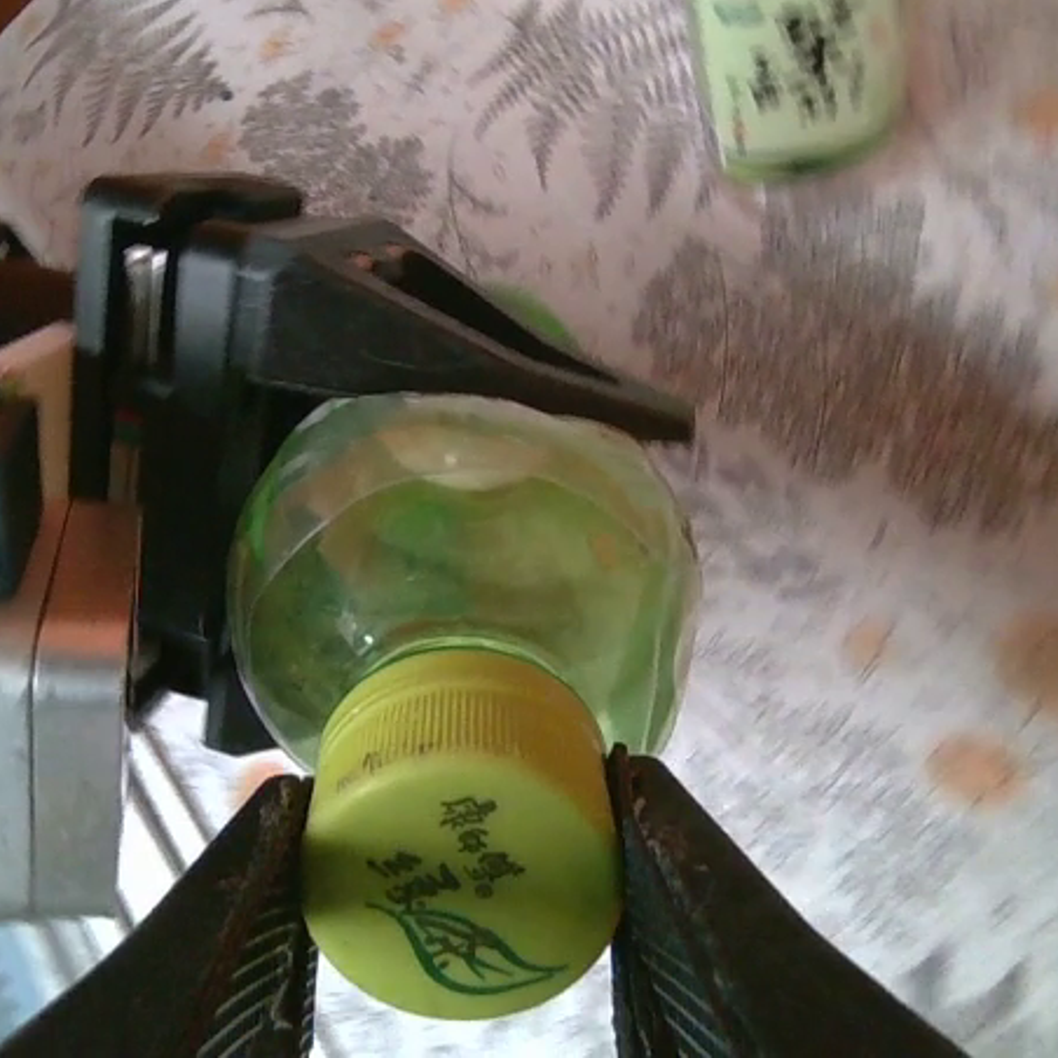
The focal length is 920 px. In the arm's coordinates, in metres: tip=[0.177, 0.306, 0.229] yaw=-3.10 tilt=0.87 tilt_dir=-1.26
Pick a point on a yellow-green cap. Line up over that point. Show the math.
Yellow-green cap: pixel (452, 836)
Spot straight below the gripper: (455, 809)
Gap right in the image ≈ 0.005 m
Gap up in the image ≈ -0.003 m
Image right, in the arm's axes = (cos(yaw), sin(yaw)) = (cos(-3.10), sin(-3.10)) = (-0.999, -0.042)
Image up, in the arm's axes = (-sin(yaw), cos(yaw)) = (0.042, -0.999)
Move = gap right × image right + gap up × image up = 0.005 × (-0.999, -0.042) + (-0.003) × (0.042, -0.999) = (-0.005, 0.003) m
New position = tip + move = (0.177, 0.306) + (-0.005, 0.003) = (0.172, 0.309) m
Distance to move = √((-0.005)² + 0.003²) = 0.006 m
Lined up before the move (within 0.02 m)? 0.006 < 0.02, so yes
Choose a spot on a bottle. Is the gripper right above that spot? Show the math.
Bottle: pixel (466, 548)
Spot straight below the gripper: (455, 809)
Gap right in the image ≈ 0.000 m
Gap up in the image ≈ 0.030 m
Image right, in the arm's axes = (cos(yaw), sin(yaw)) = (cos(-3.10), sin(-3.10)) = (-0.999, -0.042)
Image up, in the arm's axes = (-sin(yaw), cos(yaw)) = (0.042, -0.999)
Move = gap right × image right + gap up × image up = 0.000 × (-0.999, -0.042) + 0.030 × (0.042, -0.999) = (0.001, -0.030) m
New position = tip + move = (0.177, 0.306) + (0.001, -0.030) = (0.178, 0.276) m
Distance to move = √(0.001² + (-0.030)²) = 0.030 m
Lined up (within 0.02 m)? 0.030 ≥ 0.02, so no
